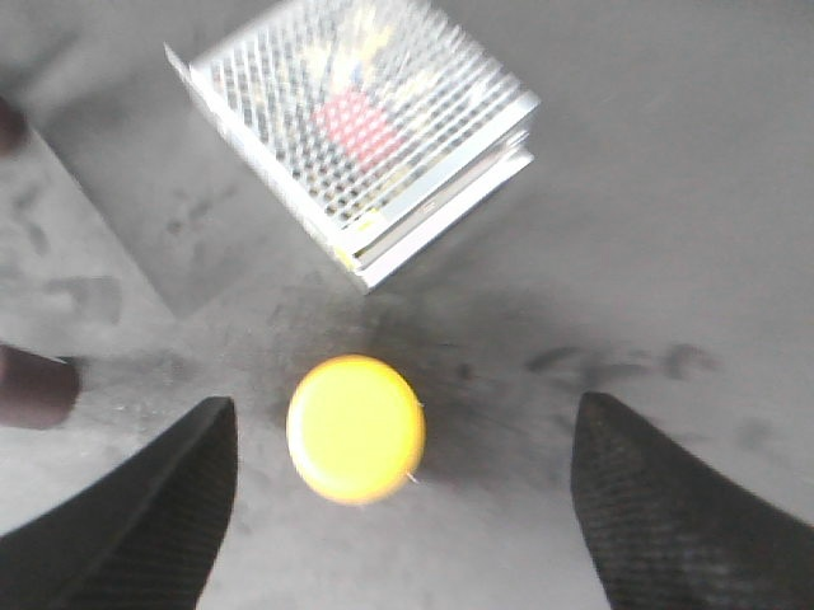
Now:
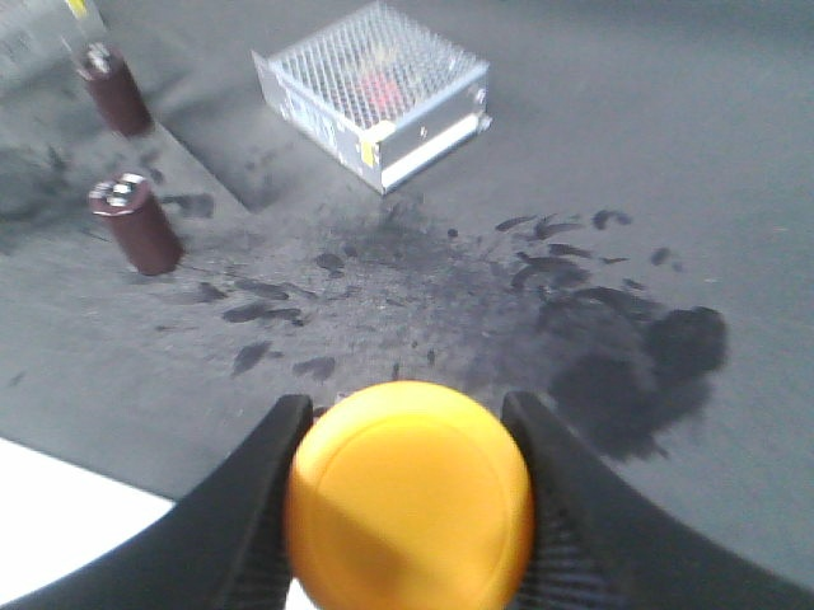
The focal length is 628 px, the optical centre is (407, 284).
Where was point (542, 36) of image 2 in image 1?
out of view
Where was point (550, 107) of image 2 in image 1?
[618, 132]
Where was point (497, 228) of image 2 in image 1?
[529, 366]
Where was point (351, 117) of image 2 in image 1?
[319, 194]
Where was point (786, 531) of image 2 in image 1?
out of view
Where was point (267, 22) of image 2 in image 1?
out of view
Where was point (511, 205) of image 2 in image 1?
[551, 323]
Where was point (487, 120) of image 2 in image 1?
[525, 157]
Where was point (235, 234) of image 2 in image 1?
[154, 358]
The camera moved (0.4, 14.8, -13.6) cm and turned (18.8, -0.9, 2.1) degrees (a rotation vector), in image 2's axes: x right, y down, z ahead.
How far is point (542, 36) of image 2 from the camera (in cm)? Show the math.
Same point in image 1: out of view, so can't triangulate
Depth ≈ 49.6 cm
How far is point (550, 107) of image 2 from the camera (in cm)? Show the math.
Same point in image 1: (618, 132)
Lens distortion: small
Corrected for the turn = (618, 132) rotated by (-18.8, 0.9, -2.1) degrees = (622, 333)
Disparity in y = 333 − 107 = 226 px
Pixels from centre = 333 − 284 = 49 px
Depth = (focal length × move down − pixels from centre × move ahead) / disparity = (628 × 14.8 − 49 × (-13.6)) / 226 = (9294.4 − (-666.4)) / 226 = 9960.8 / 226 = 44.1 cm
